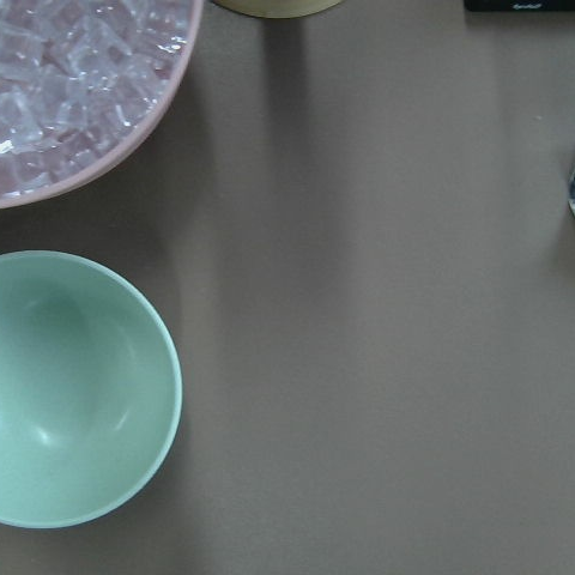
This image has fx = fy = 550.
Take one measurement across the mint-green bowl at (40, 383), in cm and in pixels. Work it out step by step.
Actual size ≈ 14.0 cm
Opposite edges: (40, 252), (40, 526)
Size in the image = 526 - 252 = 274 px
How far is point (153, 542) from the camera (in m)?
0.33
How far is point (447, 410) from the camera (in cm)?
33.5
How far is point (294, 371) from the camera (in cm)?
33.0
